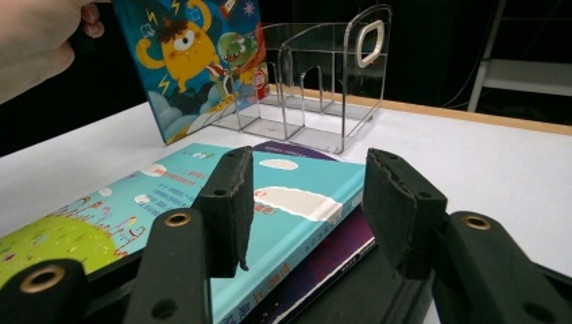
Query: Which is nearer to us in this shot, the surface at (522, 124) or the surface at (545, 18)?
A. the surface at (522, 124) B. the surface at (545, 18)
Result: A
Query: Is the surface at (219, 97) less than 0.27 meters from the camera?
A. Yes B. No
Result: B
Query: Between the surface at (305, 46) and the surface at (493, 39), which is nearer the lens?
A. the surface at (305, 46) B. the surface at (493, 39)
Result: A
